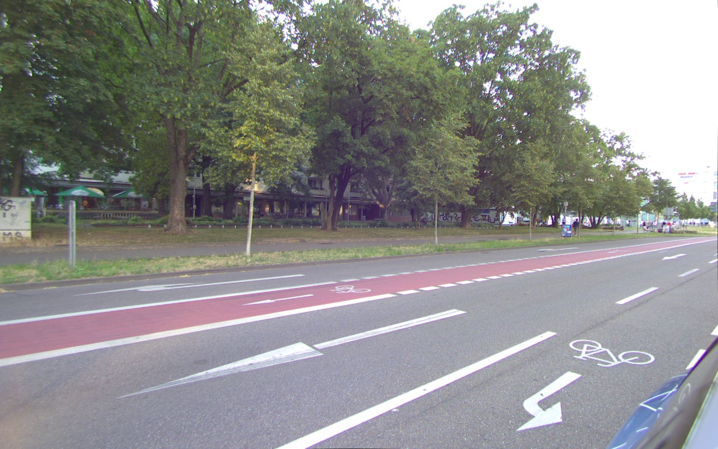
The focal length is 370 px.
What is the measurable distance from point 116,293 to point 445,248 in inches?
547

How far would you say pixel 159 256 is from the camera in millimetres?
12186

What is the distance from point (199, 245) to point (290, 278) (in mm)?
7782

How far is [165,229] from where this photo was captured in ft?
58.1

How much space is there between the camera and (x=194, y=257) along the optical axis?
12.1 meters

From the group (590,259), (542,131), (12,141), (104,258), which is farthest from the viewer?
(542,131)

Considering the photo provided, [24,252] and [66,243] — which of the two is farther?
[66,243]

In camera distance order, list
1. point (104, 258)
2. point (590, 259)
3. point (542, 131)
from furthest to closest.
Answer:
point (542, 131) → point (590, 259) → point (104, 258)

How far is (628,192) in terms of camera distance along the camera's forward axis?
122 ft

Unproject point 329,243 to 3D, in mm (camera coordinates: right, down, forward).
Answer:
(-1247, 1112, 18759)

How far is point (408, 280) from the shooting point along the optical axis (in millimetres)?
9163

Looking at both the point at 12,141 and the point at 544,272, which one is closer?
the point at 544,272

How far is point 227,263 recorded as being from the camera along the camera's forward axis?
1081cm

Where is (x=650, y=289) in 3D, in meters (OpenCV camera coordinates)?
(6.65, 1.50, 8.34)

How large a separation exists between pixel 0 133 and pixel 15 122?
0.51 meters

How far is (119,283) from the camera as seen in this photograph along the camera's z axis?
27.7 feet

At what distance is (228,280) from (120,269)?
3.06m

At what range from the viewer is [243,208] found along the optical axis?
57.2 meters

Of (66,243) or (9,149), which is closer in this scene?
(9,149)

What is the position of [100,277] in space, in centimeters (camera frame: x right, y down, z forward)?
(-585, 128, 857)

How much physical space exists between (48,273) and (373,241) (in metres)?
14.4

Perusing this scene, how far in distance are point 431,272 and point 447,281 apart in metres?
1.44

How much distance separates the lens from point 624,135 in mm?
54437
